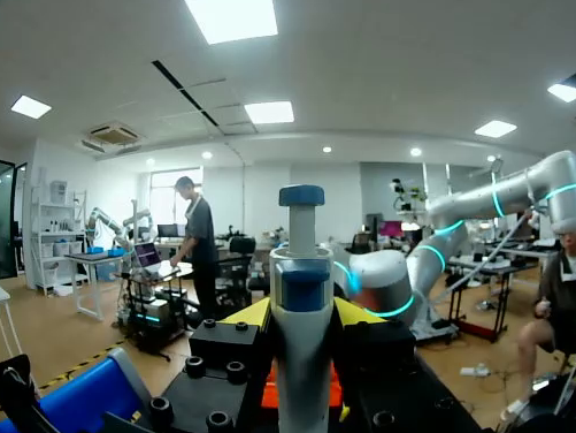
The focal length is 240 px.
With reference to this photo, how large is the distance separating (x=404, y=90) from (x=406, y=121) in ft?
3.19

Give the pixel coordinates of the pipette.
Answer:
(302,323)

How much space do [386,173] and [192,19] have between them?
510.1cm

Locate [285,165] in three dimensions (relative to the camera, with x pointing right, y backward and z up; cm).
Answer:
(-5.4, -536.7, 113.8)

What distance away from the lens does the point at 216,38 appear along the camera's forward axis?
4.849 feet

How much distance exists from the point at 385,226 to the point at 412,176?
1.46m

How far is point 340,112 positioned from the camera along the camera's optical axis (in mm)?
3078

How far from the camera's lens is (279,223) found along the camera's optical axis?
526.4 cm

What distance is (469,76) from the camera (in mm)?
1712

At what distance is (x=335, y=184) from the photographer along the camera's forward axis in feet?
17.51

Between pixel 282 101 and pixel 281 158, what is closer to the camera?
pixel 282 101

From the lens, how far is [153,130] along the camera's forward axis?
3.30 m

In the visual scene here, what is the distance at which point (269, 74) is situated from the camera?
2.16 m

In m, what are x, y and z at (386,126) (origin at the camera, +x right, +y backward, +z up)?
(1.553, -3.449, 1.424)

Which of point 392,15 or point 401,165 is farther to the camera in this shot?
point 401,165

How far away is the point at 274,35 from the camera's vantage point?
1.50 meters

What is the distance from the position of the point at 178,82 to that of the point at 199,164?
10.417 ft

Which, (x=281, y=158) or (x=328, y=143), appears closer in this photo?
(x=328, y=143)
